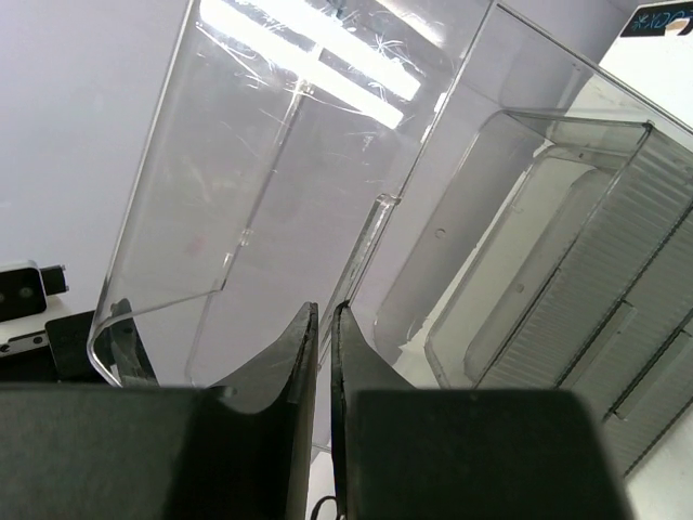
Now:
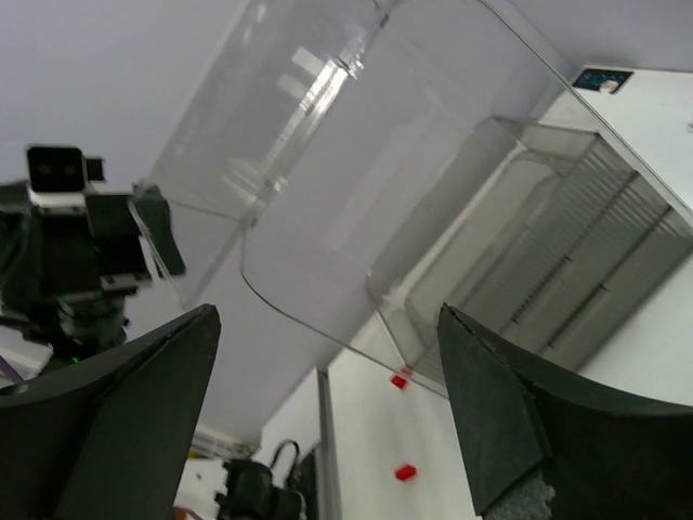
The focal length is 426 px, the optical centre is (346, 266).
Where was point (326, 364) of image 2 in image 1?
hidden
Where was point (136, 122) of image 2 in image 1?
[117, 166]
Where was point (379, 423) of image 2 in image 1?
hidden
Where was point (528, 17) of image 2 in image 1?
out of view
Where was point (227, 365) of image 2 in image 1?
hidden
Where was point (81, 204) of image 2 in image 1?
moved
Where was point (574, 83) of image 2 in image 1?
[625, 32]
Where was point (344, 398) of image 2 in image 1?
hidden
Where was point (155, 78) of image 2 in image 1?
[128, 115]
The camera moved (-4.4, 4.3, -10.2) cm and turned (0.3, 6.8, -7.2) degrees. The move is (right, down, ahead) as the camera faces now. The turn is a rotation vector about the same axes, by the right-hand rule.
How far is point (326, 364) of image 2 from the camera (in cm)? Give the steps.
In image 1: hidden, so can't triangulate
Depth ≈ 92.0 cm
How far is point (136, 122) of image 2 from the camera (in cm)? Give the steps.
In image 1: (117, 166)
Lens distortion: small
Without the rotation = (117, 166) rotated by (-0.3, -6.8, 7.2) degrees = (63, 128)
Disparity in x = 63 − 136 = -73 px
Pixels from centre = 63 − 346 = -283 px
Depth = (focal length × move right − pixels from centre × move ahead) ÷ disparity = (426 × (-4.4) − (-283) × (-10.2)) ÷ (-73) = (-1874.4 − 2886.6) ÷ (-73) = -4761 ÷ (-73) = 65.2 cm
